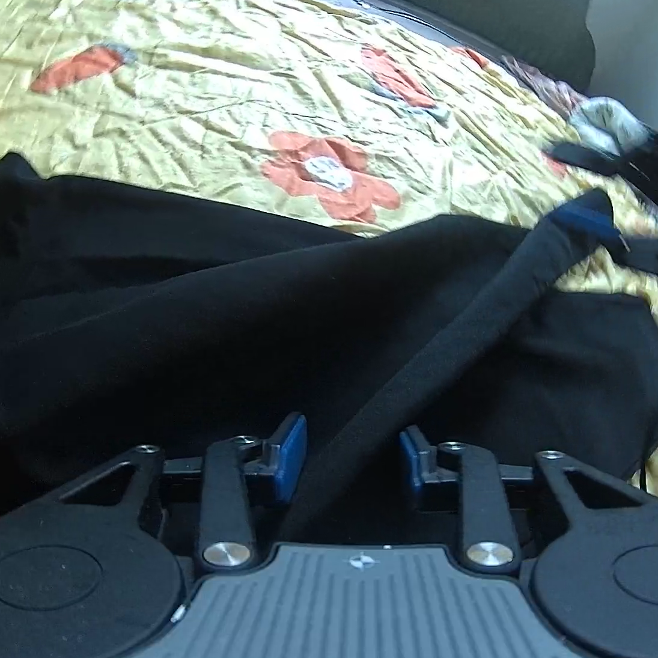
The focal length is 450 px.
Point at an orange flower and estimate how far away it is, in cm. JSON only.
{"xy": [327, 170], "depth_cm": 28.6}
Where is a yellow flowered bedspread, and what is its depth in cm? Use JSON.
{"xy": [230, 91], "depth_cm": 30.0}
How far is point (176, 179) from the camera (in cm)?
21.9
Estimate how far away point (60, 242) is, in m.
0.152
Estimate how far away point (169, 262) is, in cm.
17.4
